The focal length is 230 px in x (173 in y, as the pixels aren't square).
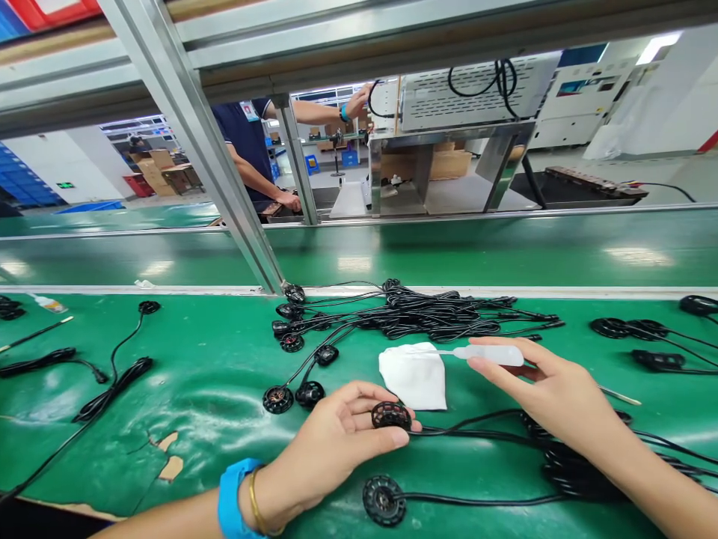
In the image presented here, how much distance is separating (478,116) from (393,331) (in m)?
0.742

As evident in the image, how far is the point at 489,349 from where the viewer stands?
0.272m

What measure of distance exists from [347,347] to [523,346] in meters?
0.226

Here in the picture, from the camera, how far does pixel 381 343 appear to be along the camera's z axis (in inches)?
15.52

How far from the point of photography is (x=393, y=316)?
1.320 ft

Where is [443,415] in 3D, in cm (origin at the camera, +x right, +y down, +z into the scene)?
(9.9, 23.5, 30.2)

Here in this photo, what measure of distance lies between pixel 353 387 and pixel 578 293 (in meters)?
0.485

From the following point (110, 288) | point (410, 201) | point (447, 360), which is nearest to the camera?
point (447, 360)

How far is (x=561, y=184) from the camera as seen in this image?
116.9 centimetres

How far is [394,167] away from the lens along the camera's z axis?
1.203 meters

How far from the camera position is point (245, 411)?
295 millimetres

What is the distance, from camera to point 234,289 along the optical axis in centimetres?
52.7

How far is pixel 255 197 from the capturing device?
118.3 cm

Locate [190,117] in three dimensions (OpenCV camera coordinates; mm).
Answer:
(-190, -227, 239)

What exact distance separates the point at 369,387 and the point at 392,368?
8.7 cm

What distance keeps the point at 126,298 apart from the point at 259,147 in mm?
1003

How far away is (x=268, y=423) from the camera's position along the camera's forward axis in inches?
11.11

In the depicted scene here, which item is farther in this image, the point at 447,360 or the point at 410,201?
the point at 410,201

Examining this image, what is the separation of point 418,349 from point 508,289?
10.22 inches

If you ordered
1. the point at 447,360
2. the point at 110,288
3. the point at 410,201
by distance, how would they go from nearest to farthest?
1. the point at 447,360
2. the point at 110,288
3. the point at 410,201

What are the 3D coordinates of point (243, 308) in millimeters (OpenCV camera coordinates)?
(-250, 110, 472)
